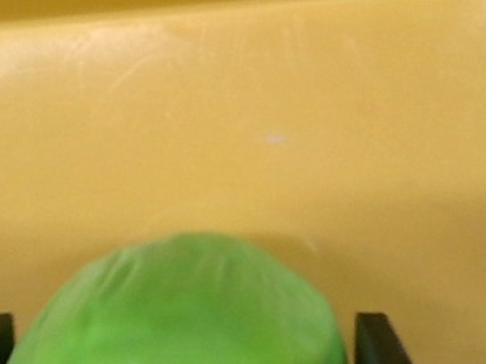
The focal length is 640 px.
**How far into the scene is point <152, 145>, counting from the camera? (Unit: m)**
Point <152, 145> sits about 0.172 m away.

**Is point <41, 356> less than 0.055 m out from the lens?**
Nope

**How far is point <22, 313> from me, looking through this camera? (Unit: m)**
Maybe 0.178 m.

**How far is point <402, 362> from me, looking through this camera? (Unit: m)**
Close to 0.132 m.

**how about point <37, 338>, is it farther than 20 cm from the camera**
Nope

